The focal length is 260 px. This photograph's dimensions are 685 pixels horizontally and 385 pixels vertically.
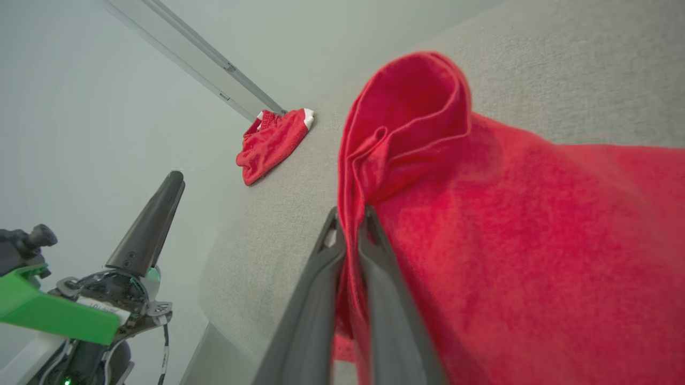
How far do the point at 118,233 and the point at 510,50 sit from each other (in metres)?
0.944

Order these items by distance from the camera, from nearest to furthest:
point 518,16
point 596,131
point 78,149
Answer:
point 596,131, point 518,16, point 78,149

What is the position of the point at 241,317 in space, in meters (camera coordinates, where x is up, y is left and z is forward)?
(-0.162, 0.130, 0.336)

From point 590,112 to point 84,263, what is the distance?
1.014m

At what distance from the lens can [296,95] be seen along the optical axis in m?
0.930

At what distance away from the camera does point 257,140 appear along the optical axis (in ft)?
1.658

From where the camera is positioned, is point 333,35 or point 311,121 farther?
point 333,35

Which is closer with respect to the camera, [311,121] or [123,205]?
[311,121]

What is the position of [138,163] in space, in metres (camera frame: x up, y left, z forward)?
(0.083, 0.584, 0.743)

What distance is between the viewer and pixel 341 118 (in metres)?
0.406

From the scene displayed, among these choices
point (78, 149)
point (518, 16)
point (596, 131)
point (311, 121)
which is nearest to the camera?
point (596, 131)

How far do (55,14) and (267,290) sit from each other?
3.047 ft

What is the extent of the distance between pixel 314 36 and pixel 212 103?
0.416m

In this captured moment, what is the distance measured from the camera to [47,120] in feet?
2.050

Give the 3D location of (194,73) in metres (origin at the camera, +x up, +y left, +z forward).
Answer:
(0.384, 0.477, 0.839)

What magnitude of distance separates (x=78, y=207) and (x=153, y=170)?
19.7 cm

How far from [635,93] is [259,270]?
39.1 cm

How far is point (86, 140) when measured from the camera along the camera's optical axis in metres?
0.673

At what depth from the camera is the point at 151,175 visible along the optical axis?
76.1cm

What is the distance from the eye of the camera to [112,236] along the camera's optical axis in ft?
2.314

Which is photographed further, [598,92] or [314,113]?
[314,113]

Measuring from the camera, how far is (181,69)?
32.12 inches

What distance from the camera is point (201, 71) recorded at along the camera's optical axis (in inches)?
33.60
